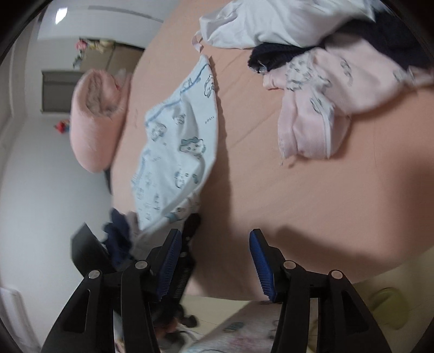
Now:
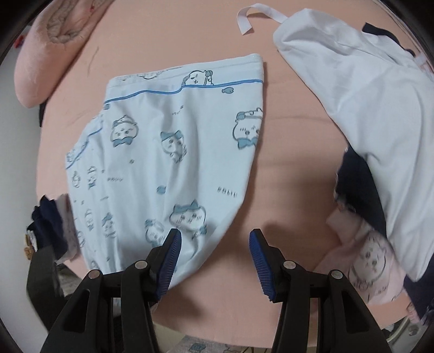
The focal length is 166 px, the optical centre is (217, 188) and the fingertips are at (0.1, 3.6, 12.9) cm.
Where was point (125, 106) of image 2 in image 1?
[157, 120]
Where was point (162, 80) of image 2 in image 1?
[171, 98]
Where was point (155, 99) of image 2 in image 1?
[170, 107]
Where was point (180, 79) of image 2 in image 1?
[179, 92]
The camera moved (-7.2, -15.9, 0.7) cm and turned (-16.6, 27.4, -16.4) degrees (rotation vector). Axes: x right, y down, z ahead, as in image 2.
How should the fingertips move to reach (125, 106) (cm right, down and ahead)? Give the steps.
In image 1: (157, 120)
Lens distortion: large, but it has little effect on this depth
Corrected for the turn = (157, 120) rotated by (16.6, -27.4, 16.4) degrees = (54, -34)
Disparity in y = -34 - 106 = -140 px
Pixels from centre = -34 - 188 = -222 px
Depth = (focal length * move down - pixels from centre * move ahead) / disparity = (166 * (-15.9) - (-222) * 0.7) / (-140) = (-2639.4 - (-155.4)) / (-140) = -2484 / (-140) = 17.7 cm
Right of the camera ~ -12.1 cm
Down from the camera ~ -10.8 cm
From the fingertips = (right, down, depth) - fingertips = (-12.1, -10.8, 17.7) - (0.1, 3.6, 12.9) = (-12.2, -14.4, 4.8) cm
Between the fingers? no
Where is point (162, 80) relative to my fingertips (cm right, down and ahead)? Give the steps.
In image 1: (171, 98)
Lens distortion: too large to triangulate
Depth by eye ~ 16.6 cm
Right of the camera ~ -6.8 cm
Down from the camera ~ -13.3 cm
From the fingertips = (right, down, depth) - fingertips = (-6.8, -13.3, 16.6) - (0.1, 3.6, 12.9) = (-6.9, -16.9, 3.7) cm
Between the fingers? no
